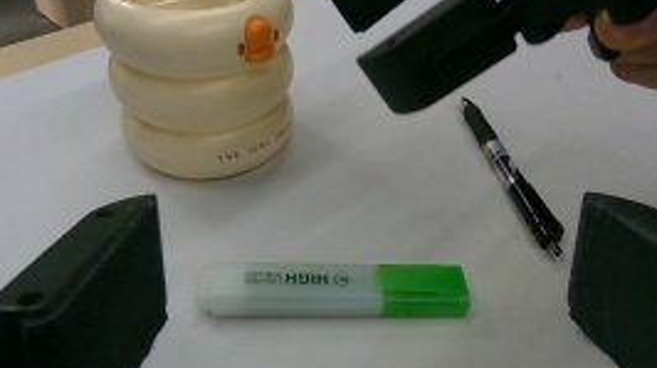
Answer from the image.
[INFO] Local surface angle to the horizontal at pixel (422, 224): 0°
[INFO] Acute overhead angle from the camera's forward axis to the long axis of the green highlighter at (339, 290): 87°
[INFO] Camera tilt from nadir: 50°
